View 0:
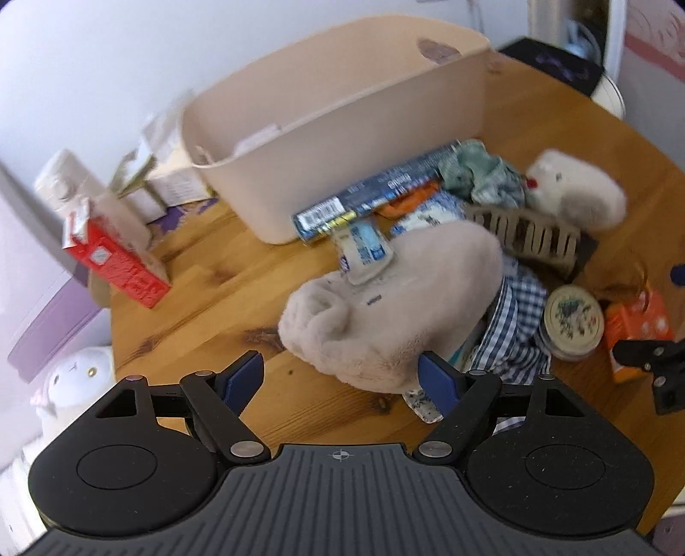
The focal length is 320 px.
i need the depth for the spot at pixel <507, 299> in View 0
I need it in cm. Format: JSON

{"answer_cm": 16.7}

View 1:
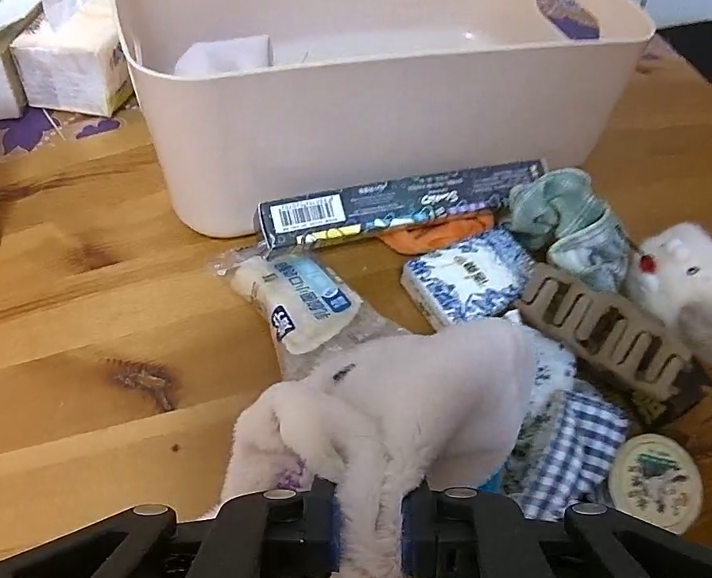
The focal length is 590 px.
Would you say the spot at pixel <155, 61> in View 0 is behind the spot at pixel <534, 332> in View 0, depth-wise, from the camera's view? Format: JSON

{"answer": true}

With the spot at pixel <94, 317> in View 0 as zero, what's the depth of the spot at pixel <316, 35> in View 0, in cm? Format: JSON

{"answer_cm": -15.3}

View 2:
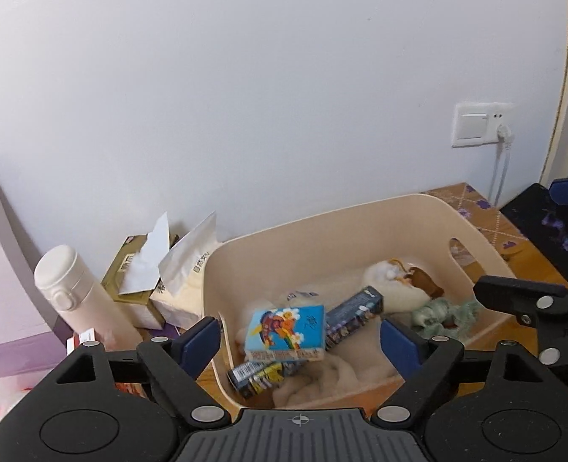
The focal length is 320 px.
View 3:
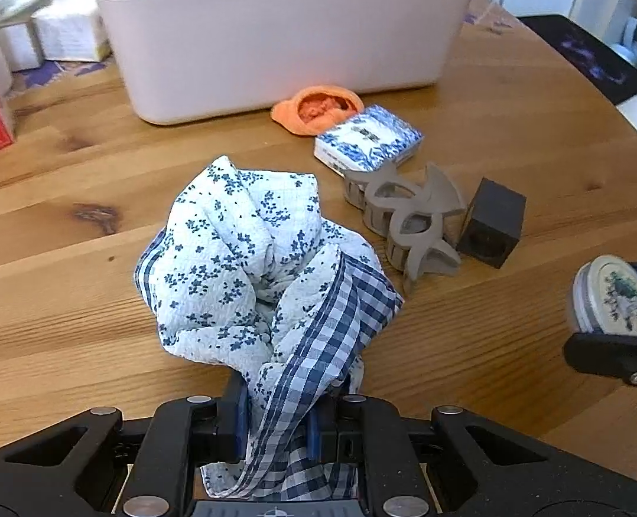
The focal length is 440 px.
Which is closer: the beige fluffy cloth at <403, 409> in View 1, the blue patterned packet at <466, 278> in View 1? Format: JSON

{"answer": "beige fluffy cloth"}

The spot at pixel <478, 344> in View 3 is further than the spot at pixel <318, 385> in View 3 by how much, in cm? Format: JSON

{"answer_cm": 12.1}

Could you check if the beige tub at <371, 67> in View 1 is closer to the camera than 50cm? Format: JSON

{"answer": true}

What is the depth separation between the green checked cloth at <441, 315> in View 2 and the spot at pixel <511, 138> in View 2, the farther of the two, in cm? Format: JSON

{"answer_cm": 21.4}

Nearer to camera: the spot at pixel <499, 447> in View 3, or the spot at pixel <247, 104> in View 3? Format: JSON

{"answer": "spot at pixel <499, 447> in View 3"}

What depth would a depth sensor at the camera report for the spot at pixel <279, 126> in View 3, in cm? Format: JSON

{"answer_cm": 31.8}

